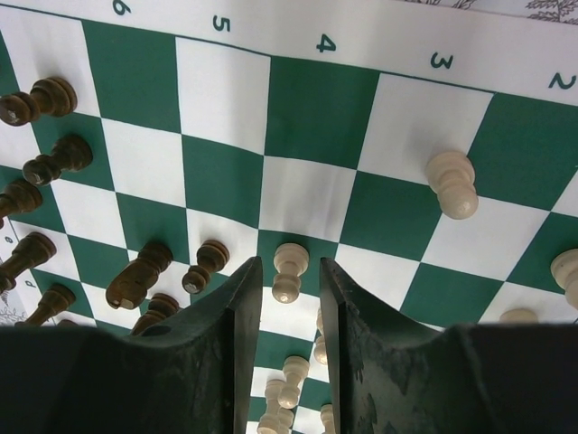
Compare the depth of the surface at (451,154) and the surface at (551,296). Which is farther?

the surface at (551,296)

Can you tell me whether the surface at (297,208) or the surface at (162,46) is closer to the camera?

the surface at (162,46)

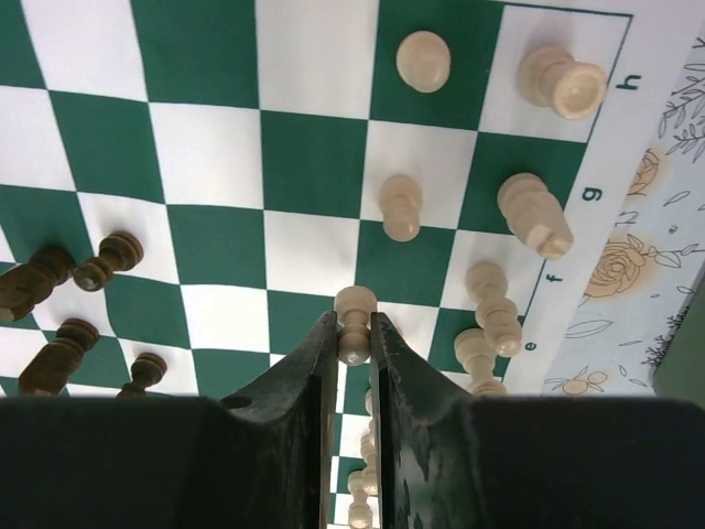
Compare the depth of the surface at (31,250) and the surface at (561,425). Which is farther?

the surface at (31,250)

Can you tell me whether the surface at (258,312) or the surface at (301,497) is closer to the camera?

the surface at (301,497)

